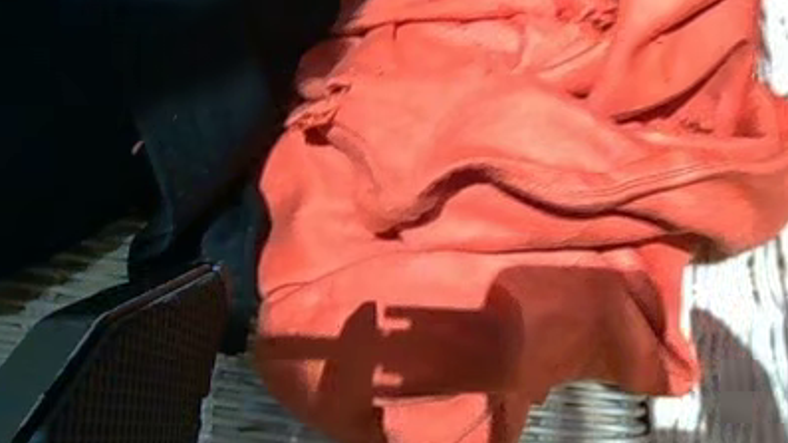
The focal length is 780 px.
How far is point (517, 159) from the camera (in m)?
0.200
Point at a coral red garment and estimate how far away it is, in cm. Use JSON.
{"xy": [505, 161], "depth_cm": 19.9}
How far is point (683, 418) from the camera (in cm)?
22.6
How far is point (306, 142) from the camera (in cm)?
22.4
